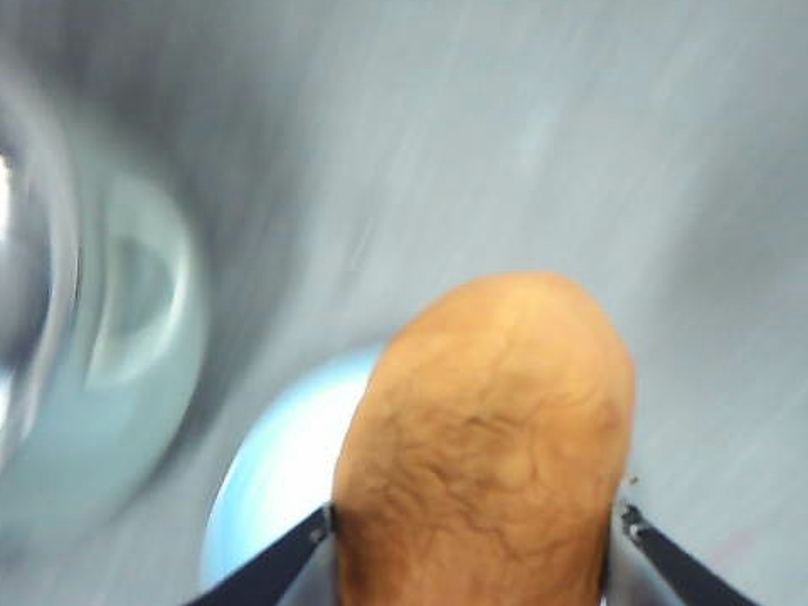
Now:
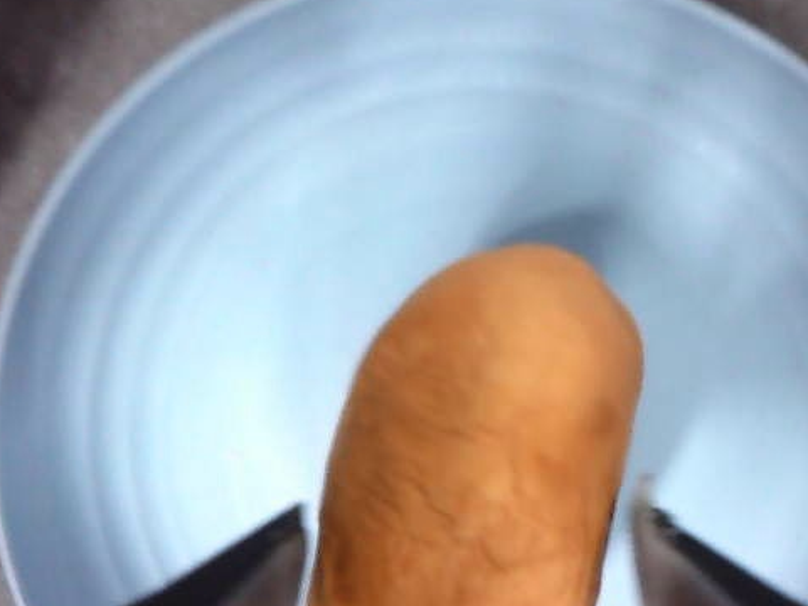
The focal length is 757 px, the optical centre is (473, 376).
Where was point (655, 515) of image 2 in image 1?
on the gripper
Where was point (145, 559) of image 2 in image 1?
hidden
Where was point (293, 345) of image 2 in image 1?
hidden
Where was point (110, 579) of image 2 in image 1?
hidden
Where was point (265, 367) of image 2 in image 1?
hidden
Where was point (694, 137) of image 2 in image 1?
hidden
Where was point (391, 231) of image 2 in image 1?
hidden
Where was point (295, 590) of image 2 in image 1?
on the gripper
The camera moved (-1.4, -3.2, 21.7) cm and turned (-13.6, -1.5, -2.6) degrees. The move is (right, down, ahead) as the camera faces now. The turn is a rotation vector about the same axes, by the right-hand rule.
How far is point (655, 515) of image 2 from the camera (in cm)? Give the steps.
Match in image 1: it moves with the camera, so can't triangulate
Depth by eye ≈ 12.4 cm
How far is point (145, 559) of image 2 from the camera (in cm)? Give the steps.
Match in image 1: hidden, so can't triangulate
Depth by eye ≈ 18.0 cm
